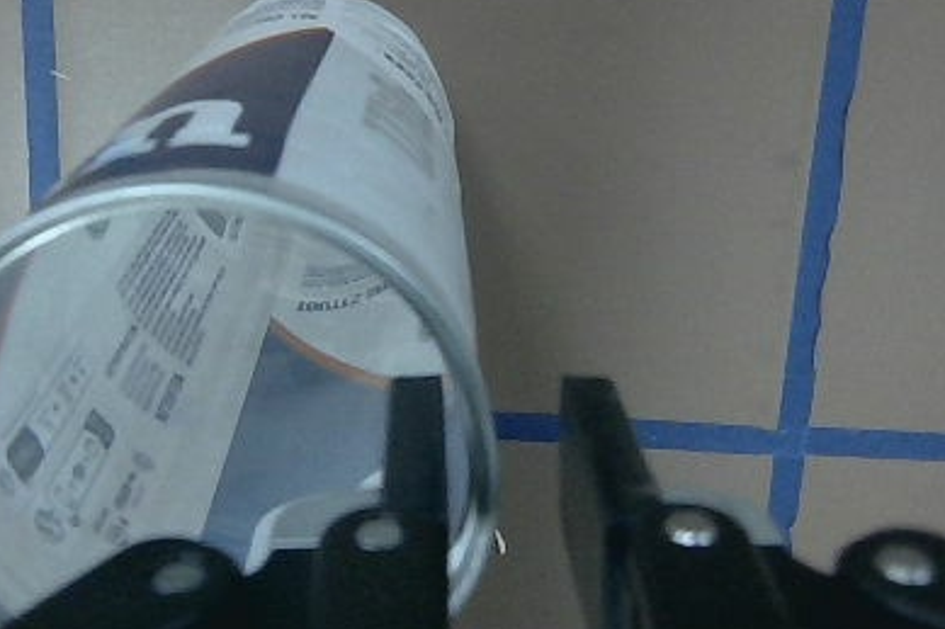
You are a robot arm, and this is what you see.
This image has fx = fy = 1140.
Q: How far does the TCP still need to travel forward to reach the level of the can?
a: 245 millimeters b: 55 millimeters c: 149 millimeters d: 90 millimeters
A: b
Q: how much do we shift the wrist sideways to center the fingers on the can
a: left by 61 millimeters b: right by 61 millimeters
A: a
